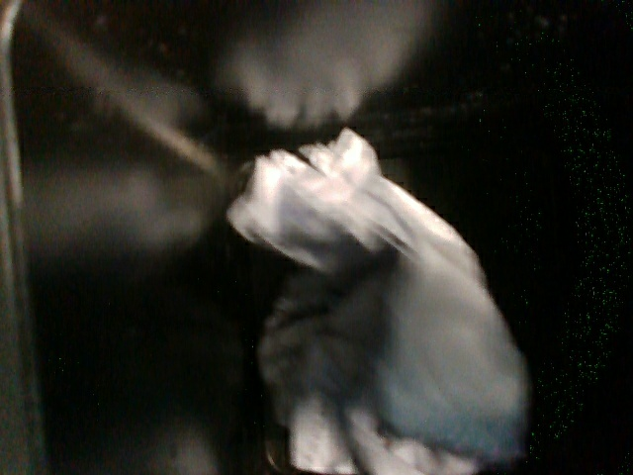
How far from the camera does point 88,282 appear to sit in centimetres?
6.6

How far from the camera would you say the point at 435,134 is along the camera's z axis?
152 mm

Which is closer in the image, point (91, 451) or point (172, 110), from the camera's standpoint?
point (91, 451)

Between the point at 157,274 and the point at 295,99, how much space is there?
0.04 metres

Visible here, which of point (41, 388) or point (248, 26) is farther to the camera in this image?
point (248, 26)

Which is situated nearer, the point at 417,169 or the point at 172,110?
the point at 172,110

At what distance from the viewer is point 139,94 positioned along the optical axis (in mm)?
81

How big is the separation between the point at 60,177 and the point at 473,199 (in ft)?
0.46

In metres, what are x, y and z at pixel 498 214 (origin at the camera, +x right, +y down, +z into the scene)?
(0.054, -0.007, 0.178)

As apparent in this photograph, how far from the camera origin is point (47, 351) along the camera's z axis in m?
0.06

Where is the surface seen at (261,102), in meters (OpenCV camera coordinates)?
(-0.010, -0.025, 0.112)

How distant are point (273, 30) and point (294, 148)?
0.08 m

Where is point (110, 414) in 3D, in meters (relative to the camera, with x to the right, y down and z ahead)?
(-0.024, 0.020, 0.069)

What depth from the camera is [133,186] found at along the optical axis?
0.268 feet

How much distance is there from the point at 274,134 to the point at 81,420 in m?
0.09

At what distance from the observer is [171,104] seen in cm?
9.2

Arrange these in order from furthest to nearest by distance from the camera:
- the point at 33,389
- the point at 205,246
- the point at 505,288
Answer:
the point at 505,288 → the point at 205,246 → the point at 33,389

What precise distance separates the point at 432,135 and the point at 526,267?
0.05m

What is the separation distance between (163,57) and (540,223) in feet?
0.43

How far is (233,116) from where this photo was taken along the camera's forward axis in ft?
0.39

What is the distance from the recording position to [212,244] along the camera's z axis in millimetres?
131

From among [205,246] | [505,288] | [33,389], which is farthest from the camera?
[505,288]

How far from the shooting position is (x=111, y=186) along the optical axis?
74 mm
